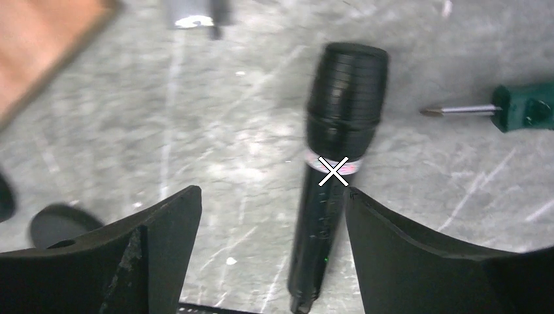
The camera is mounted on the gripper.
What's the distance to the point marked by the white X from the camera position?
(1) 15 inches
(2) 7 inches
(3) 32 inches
(2) 7 inches
